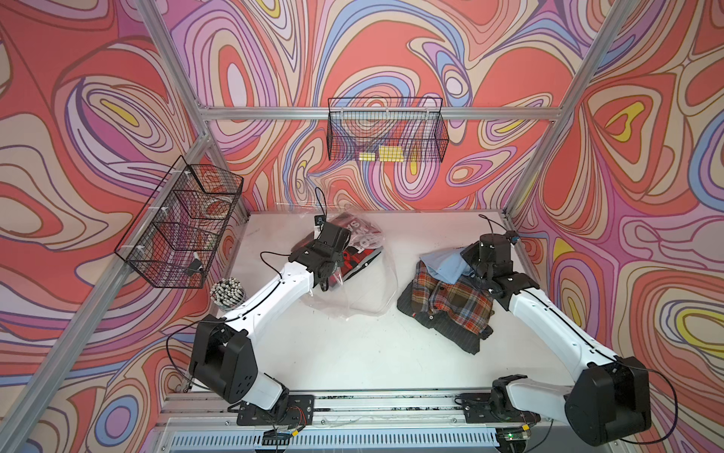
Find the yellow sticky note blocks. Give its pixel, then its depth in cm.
(389, 153), 84.0 cm
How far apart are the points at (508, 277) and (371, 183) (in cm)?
70.2
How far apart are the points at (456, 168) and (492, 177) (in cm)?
16.3
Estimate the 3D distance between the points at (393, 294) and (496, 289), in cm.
40.4
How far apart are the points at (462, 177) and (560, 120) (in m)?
0.361
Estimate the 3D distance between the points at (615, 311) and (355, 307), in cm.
73.5
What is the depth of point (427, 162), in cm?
110.3
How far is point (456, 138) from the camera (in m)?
1.018
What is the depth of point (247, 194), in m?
1.188
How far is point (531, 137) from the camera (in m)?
1.006
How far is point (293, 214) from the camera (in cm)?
123.0
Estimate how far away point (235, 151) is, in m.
1.033
